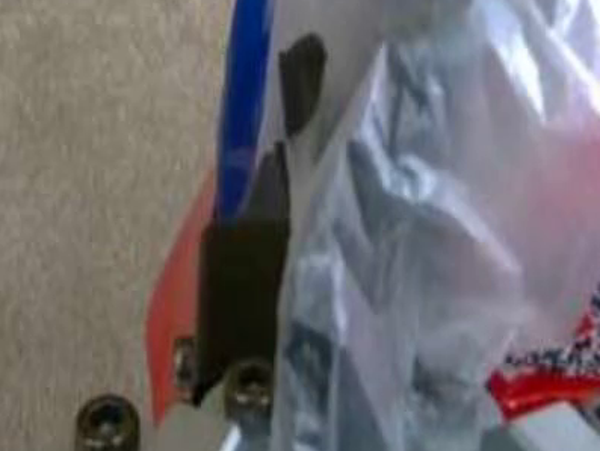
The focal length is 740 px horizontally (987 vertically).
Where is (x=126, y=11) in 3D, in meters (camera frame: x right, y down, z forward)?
(-0.116, -0.107, 0.481)

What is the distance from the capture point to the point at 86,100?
451mm

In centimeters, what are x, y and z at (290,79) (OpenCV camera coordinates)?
(-0.2, -2.2, 14.5)

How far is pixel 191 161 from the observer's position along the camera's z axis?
0.478 m

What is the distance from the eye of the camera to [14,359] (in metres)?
0.392

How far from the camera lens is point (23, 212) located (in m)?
0.414

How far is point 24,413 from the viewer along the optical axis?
0.388m

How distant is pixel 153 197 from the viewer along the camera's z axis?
18.04 inches

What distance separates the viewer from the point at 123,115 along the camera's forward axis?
461mm

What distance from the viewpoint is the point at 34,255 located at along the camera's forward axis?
16.22 inches

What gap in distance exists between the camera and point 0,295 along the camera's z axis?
39.8 centimetres

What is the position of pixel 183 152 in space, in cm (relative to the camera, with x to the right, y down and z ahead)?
(-7.7, -3.6, 47.7)
